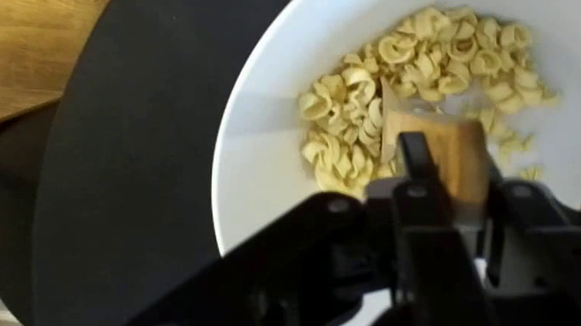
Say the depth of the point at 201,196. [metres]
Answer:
Looks like 0.495 metres.
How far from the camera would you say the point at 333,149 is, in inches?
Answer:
Looks like 13.5 inches.
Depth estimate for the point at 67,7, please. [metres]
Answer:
Depth: 1.325 metres.
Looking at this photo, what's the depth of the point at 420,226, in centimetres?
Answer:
Roughly 10.7 centimetres from the viewpoint.
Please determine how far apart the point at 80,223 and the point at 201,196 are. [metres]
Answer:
0.126 metres
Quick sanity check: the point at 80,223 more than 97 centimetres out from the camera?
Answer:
No
